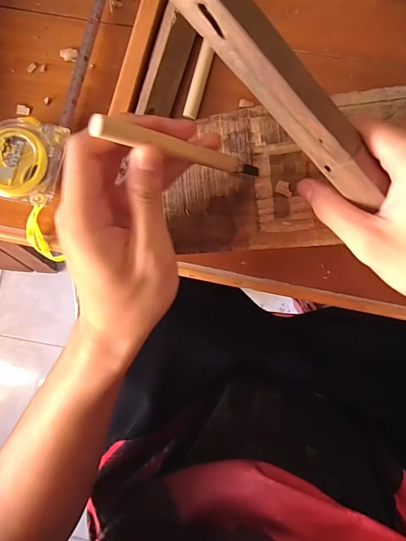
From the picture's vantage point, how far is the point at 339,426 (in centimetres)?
40.0

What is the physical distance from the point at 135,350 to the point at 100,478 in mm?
228

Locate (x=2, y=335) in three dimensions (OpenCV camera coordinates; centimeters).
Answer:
(-60.4, 18.1, 116.4)

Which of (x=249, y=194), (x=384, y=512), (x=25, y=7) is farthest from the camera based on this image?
(x=384, y=512)

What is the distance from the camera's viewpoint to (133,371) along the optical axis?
1.361 ft

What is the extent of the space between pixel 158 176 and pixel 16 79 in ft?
0.723

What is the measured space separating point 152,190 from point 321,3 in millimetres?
241

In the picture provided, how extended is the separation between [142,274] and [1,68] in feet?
0.866

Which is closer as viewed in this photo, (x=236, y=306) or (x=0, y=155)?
(x=0, y=155)

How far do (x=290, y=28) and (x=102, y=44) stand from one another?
0.545 feet

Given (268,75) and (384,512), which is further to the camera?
(384,512)

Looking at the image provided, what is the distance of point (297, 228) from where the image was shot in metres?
0.274

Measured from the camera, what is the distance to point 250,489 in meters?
0.330

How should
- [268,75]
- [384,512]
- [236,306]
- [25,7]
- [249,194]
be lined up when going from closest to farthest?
[268,75] < [249,194] < [25,7] < [384,512] < [236,306]

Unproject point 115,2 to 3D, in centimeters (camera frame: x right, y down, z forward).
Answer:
(-7.8, -24.1, 29.6)

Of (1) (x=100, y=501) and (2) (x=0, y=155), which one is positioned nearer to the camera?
(2) (x=0, y=155)

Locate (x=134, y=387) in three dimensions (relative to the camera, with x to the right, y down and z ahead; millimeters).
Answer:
(-72, 118, 416)

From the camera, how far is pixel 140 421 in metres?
0.418

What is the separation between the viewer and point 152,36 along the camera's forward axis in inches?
11.10

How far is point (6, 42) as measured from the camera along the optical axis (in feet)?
1.010

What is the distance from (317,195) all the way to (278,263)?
3.85 inches

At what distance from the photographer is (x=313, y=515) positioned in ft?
1.000

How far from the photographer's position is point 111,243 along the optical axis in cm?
20.0
